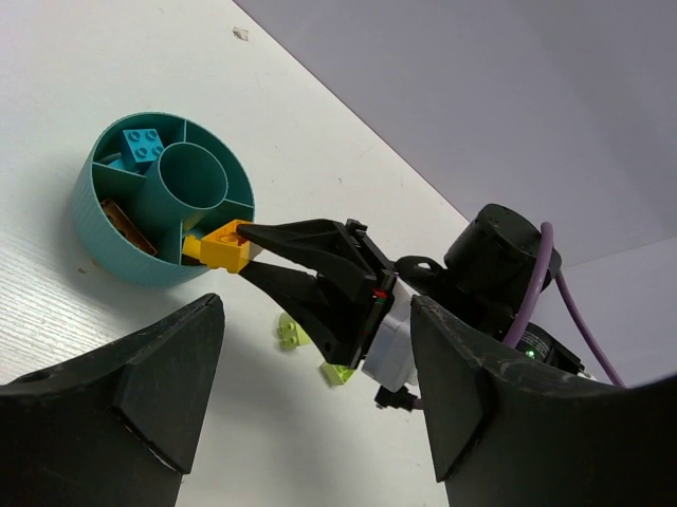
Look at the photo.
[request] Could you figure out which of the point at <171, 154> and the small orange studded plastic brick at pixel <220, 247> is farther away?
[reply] The more distant is the point at <171, 154>.
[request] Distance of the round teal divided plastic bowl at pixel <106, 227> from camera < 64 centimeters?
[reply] yes
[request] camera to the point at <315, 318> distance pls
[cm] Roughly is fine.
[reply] About 30 centimeters.
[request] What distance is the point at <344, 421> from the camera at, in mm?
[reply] It's roughly 524 millimeters from the lens.
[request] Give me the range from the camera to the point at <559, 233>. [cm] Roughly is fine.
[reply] About 93 centimeters.
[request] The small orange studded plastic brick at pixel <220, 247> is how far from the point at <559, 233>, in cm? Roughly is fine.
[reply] Roughly 86 centimeters.
